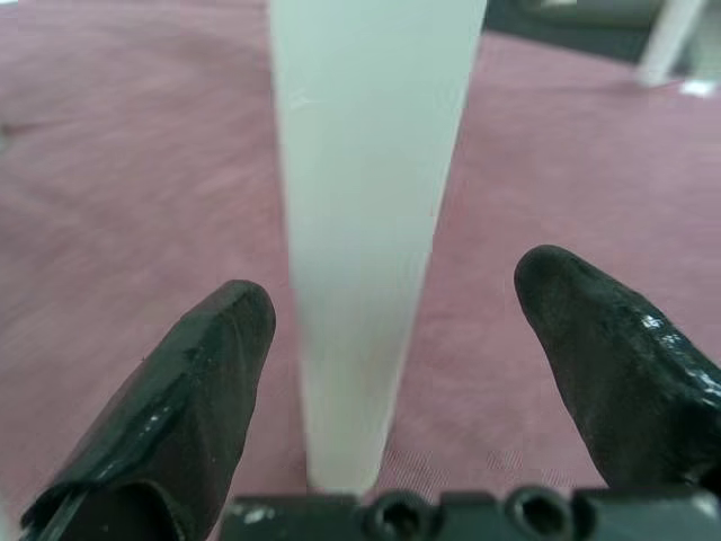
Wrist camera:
Can you tell how far the leg at 367,224 is from the camera? [centimetres] Digits only.
8.4
Find the distance between pixel 225,362 and the camera. [centimetres] Digits only.
7.4
Any idea how far the leg at 367,224 is from pixel 165,308? [centimetres] Digits only.
15.2
